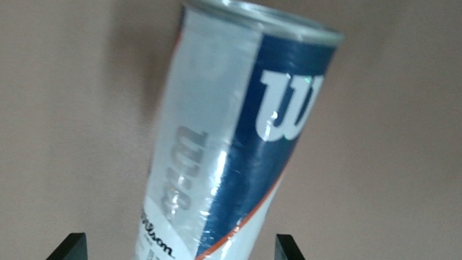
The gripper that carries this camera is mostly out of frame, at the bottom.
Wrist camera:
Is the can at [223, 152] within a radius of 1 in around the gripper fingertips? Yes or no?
No.

